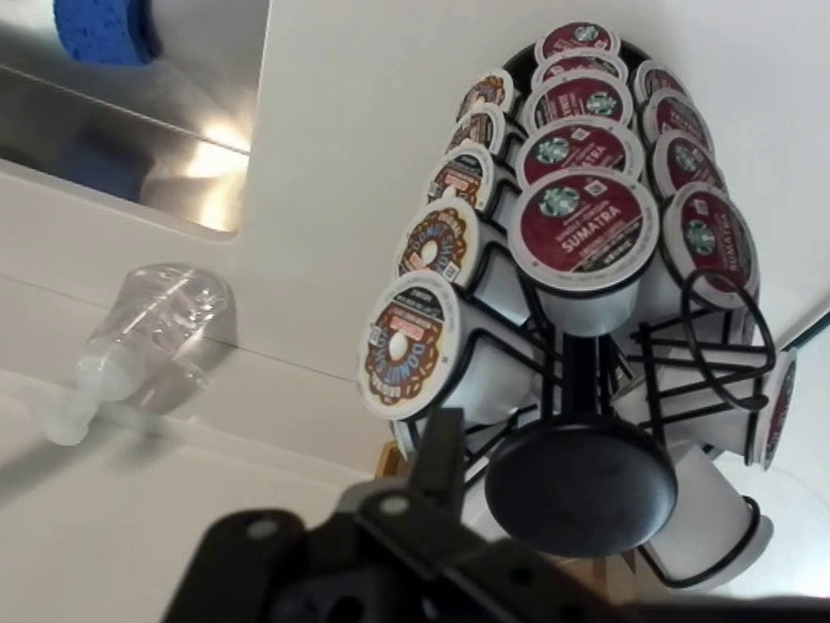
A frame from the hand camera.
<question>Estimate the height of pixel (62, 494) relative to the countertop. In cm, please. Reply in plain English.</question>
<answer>Relative to the countertop, the height of pixel (62, 494) is 17.2 cm.</answer>
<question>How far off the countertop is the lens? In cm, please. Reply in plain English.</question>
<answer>The lens's height over the countertop is 51.5 cm.</answer>
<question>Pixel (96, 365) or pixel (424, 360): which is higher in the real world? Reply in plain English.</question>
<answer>Of pixel (96, 365) and pixel (424, 360), pixel (424, 360) is higher.</answer>
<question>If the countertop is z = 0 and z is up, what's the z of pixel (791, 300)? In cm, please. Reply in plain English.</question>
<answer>Measured up from the countertop, pixel (791, 300) is at 0.0 cm.</answer>
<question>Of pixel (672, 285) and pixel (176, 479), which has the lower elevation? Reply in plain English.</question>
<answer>The one that's lower is pixel (176, 479).</answer>
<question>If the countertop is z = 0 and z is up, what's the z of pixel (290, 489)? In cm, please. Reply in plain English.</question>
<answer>Measured up from the countertop, pixel (290, 489) is at 11.5 cm.</answer>
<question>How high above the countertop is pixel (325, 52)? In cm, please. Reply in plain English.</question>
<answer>Relative to the countertop, the height of pixel (325, 52) is 0.0 cm.</answer>
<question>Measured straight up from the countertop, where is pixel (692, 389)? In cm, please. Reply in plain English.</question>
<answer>Relative to the countertop, the height of pixel (692, 389) is 30.0 cm.</answer>
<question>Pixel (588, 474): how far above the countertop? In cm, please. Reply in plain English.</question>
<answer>Relative to the countertop, the height of pixel (588, 474) is 34.1 cm.</answer>
